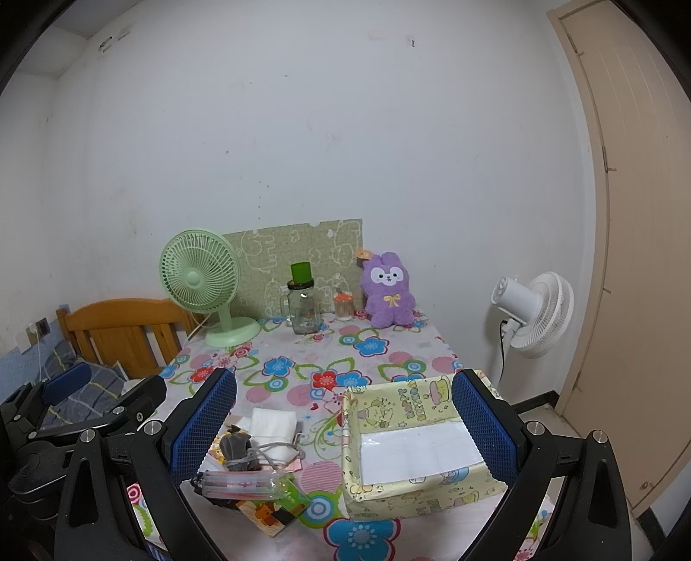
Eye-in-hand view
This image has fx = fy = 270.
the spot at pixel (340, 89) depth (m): 0.62
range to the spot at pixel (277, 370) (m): 0.55
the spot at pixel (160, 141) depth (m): 0.63
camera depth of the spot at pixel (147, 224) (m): 0.71
